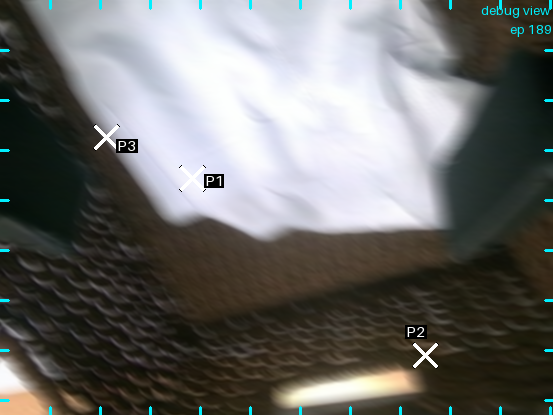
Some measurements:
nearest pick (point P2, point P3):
Point P2
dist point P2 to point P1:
6.8 inches
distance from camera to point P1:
9.3 inches
